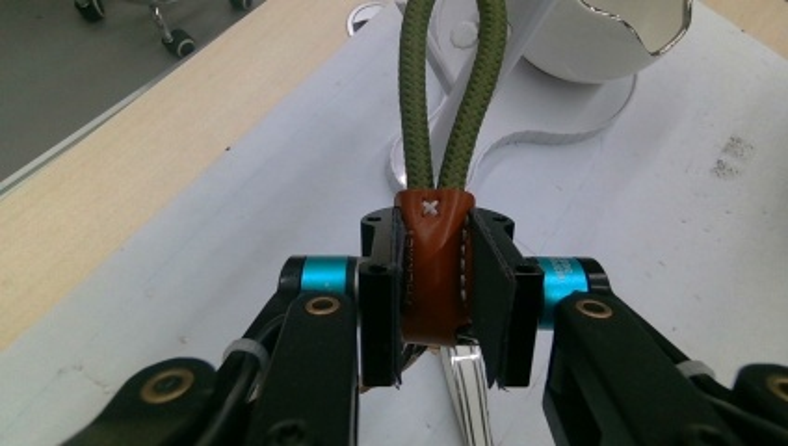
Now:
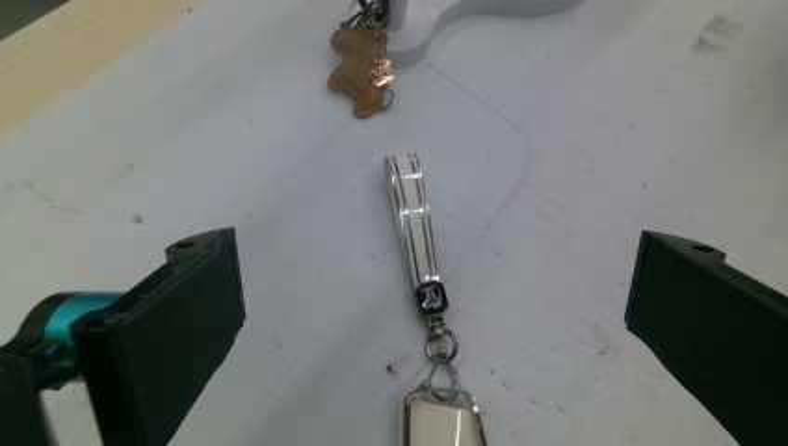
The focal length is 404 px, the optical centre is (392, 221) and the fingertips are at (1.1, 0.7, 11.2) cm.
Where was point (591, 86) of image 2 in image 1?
[623, 220]
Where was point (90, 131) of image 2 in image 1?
[138, 299]
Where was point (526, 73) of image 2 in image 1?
[563, 208]
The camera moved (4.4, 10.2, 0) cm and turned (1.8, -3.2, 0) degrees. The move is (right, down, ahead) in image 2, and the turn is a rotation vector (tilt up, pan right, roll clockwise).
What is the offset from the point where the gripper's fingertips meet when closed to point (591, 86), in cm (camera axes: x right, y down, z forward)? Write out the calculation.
Match in image 1: (623, 220)
Lens distortion: small
With the camera's turn undone = (623, 220) rotated by (-1.8, 3.2, 0) degrees = (654, 233)
Shift in y = 233 - 86 = 147 px
Pixels from centre = 233 - 221 = 12 px
Depth = (focal length × move down - pixels from centre × move ahead) / shift = (404 × 10.2 - 12 × 0) / 147 = (4120.8 - 0) / 147 = 4120.8 / 147 = 28.0 cm
Right of the camera ≈ 14.0 cm
Down from the camera ≈ -9.5 cm
From the fingertips = (right, down, depth) - fingertips = (14.0, -9.5, 28.0) - (1.1, 0.7, 11.2) = (12.9, -10.2, 16.8) cm
Between the fingers? no
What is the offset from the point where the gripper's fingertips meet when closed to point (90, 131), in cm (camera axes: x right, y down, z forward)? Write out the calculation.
Match in image 1: (138, 299)
Lens distortion: small
With the camera's turn undone = (138, 299) rotated by (-1.8, 3.2, 0) degrees = (167, 309)
Shift in y = 309 - 131 = 178 px
Pixels from centre = 309 - 221 = 88 px
Depth = (focal length × move down - pixels from centre × move ahead) / shift = (404 × 10.2 - 88 × 0) / 178 = (4120.8 - 0) / 178 = 4120.8 / 178 = 23.2 cm
Right of the camera ≈ -17.6 cm
Down from the camera ≈ -5.3 cm
From the fingertips = (right, down, depth) - fingertips = (-17.6, -5.3, 23.2) - (1.1, 0.7, 11.2) = (-18.7, -6.0, 12.0) cm
Between the fingers? no
